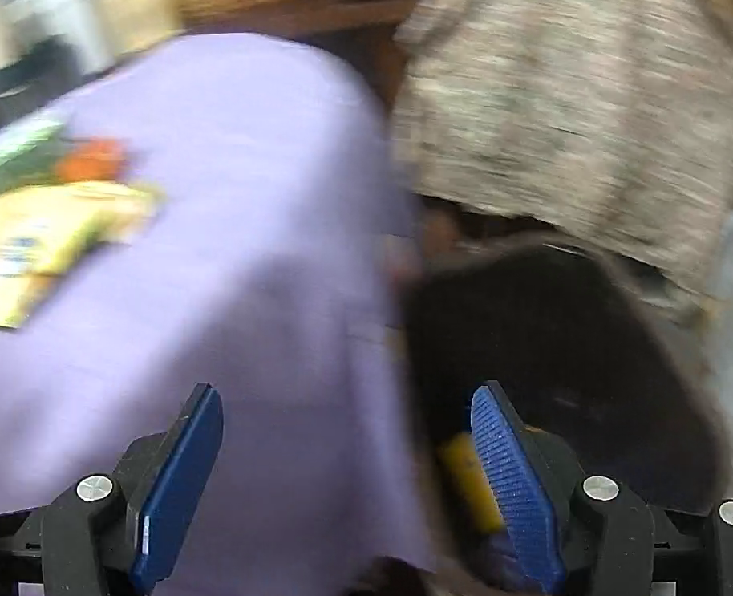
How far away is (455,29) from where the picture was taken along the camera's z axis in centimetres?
64.5

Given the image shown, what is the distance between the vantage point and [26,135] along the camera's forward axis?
1.174ft

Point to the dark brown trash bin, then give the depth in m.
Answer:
[556, 341], 0.476 m

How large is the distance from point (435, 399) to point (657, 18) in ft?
1.978

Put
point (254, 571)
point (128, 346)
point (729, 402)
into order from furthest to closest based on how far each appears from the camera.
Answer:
point (729, 402) → point (254, 571) → point (128, 346)

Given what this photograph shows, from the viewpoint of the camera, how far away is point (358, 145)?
0.326 m

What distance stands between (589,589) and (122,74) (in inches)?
25.13

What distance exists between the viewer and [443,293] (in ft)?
1.448

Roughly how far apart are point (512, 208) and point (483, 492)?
0.503 m

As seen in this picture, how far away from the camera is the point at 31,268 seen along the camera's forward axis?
9.00 inches

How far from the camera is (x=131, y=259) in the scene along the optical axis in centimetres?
23.3

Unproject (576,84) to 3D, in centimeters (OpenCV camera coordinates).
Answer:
(31.1, -30.7, 62.9)

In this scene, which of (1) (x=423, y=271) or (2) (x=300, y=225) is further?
(1) (x=423, y=271)

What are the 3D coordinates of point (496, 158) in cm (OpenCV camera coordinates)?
(21.1, -22.2, 75.6)

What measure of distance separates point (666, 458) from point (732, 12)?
106.8 cm

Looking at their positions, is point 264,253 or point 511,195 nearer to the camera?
point 264,253

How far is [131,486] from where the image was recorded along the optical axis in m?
0.075

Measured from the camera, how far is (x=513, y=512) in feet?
0.279
